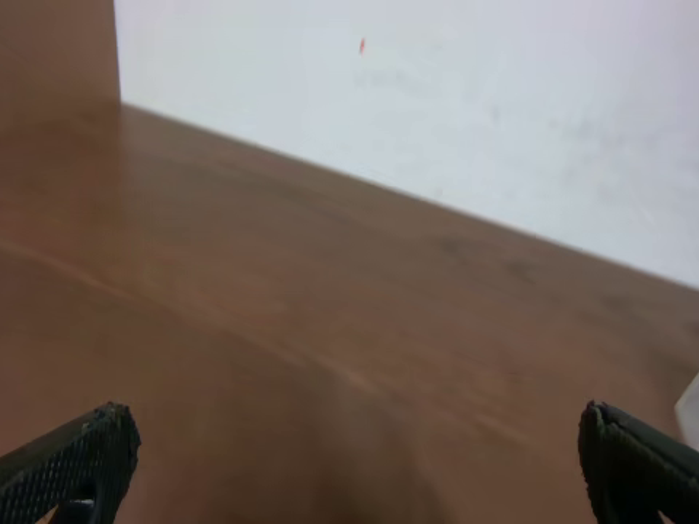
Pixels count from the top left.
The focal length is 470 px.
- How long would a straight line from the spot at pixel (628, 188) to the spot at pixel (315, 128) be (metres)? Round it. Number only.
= 0.40
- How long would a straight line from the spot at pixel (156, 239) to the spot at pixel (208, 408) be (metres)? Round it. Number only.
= 0.21
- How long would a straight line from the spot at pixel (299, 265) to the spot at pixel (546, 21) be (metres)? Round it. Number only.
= 0.37
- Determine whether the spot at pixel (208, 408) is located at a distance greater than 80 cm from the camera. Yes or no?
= no
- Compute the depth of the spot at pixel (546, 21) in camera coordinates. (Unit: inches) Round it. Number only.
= 19
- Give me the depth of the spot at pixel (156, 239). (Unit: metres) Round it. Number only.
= 0.45
